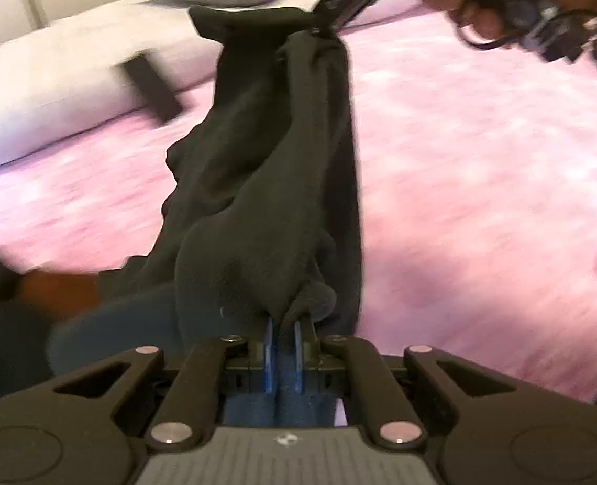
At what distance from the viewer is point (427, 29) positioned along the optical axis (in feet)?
2.81

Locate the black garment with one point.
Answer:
[273, 164]

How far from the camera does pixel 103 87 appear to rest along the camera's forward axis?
625mm

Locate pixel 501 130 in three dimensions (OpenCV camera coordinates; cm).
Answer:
(34.4, -18.6, 57.1)

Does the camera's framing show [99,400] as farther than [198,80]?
No

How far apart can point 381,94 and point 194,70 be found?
372mm

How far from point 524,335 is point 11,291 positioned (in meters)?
0.60

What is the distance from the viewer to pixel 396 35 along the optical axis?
835mm

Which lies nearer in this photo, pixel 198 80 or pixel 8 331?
pixel 8 331

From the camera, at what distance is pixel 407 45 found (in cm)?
79.2

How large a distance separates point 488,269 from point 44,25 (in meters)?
2.19

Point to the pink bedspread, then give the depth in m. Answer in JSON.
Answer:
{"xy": [477, 185], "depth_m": 0.492}

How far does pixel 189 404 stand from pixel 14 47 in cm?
111.4

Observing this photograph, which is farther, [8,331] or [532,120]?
[532,120]

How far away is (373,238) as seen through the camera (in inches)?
17.76

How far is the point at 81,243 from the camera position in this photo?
49.7 cm

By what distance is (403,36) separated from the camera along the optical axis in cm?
82.7

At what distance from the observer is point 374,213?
1.554 ft

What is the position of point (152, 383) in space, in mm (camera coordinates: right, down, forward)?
(-34, 33, 83)
